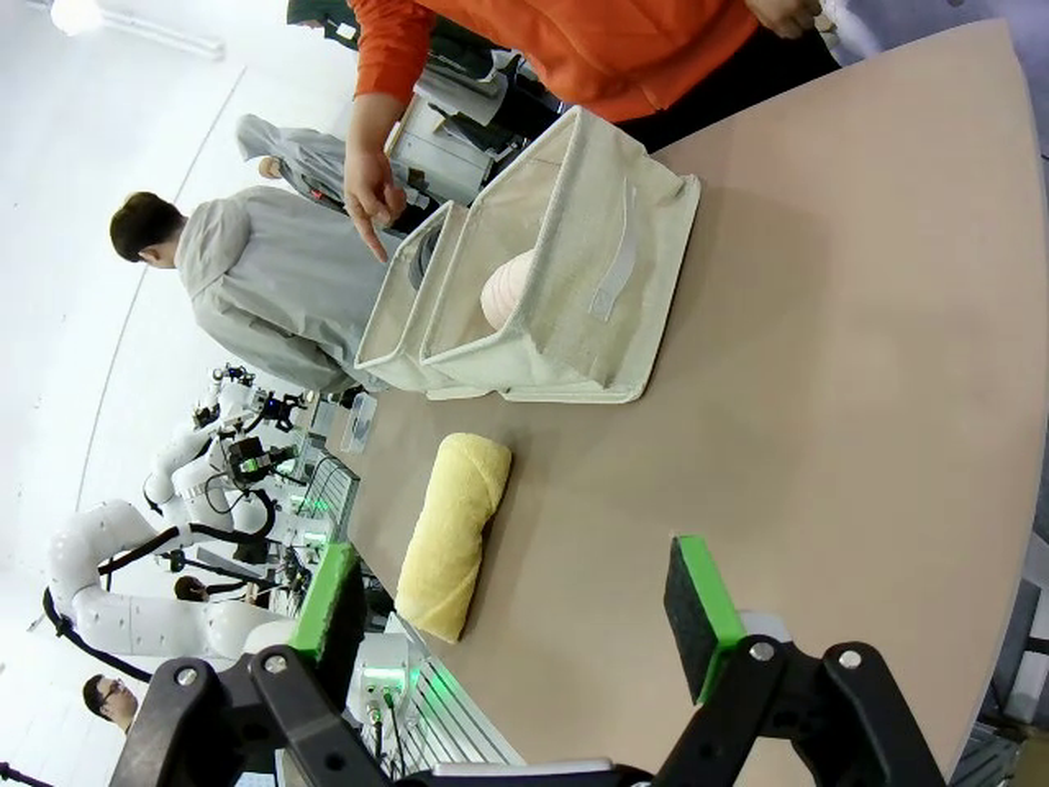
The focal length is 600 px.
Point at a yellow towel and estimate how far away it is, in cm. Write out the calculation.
Position in the image: (471, 468)
Edges: (422, 630), (479, 437)
Size in the image = √((479 - 422)² + (630 - 437)²) = 201 px
True size ≈ 21.2 cm
Distance from the camera = focal length · true size / size in the image = 600 · 21.2 / 201 = 63.3 cm
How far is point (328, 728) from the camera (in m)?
0.077
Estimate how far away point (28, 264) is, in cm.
362.6
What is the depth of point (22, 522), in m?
3.676
